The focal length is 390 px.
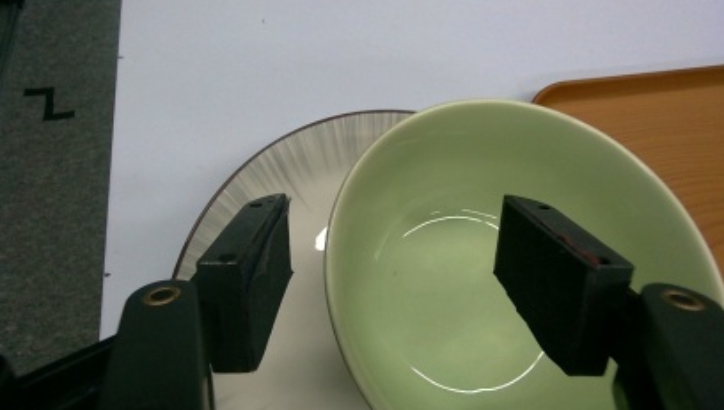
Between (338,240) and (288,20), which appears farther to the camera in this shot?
(288,20)

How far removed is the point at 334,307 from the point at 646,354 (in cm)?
6.6

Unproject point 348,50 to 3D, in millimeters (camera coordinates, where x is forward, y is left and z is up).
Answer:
(226, 8, 91)

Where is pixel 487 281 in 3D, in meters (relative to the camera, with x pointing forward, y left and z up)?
(0.170, -0.055, -0.034)

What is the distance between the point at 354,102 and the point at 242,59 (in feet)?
0.223

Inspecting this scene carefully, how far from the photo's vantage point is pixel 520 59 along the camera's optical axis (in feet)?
0.780

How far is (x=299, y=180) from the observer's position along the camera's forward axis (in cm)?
17.6

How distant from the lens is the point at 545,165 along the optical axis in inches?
5.83

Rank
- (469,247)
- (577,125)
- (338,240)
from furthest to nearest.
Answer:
(469,247), (577,125), (338,240)

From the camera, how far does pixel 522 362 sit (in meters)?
0.157

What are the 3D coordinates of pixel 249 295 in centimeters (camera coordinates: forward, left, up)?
(7.2, 2.1, -1.7)

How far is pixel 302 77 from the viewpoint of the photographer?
21.6 centimetres

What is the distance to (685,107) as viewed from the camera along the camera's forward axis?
0.235m

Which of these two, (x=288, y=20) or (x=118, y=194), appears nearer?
(x=118, y=194)

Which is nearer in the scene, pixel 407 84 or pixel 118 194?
pixel 118 194

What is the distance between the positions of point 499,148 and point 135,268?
6.44 inches

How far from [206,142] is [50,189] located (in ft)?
2.964

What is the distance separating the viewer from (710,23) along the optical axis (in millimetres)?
270

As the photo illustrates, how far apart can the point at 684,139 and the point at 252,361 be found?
0.877 ft

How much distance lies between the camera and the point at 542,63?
238 mm

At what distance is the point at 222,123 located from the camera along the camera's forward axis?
20.0 cm

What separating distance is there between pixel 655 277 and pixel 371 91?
0.509 feet

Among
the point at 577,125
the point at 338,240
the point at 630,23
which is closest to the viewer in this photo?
the point at 338,240
